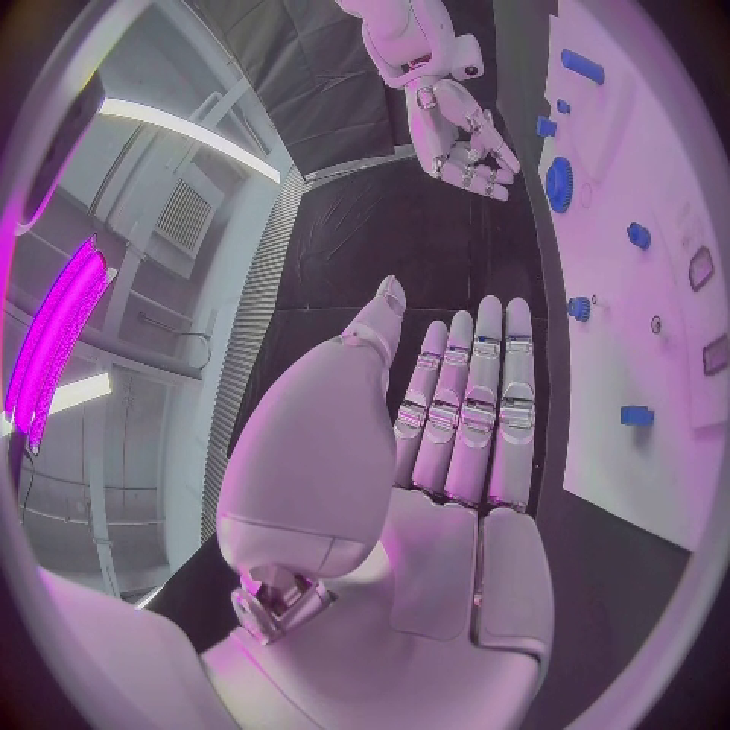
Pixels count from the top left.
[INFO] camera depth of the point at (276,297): 1091 mm
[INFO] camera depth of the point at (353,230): 931 mm
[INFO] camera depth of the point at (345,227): 956 mm
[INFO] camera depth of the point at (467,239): 690 mm
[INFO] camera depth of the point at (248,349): 1116 mm
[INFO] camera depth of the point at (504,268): 615 mm
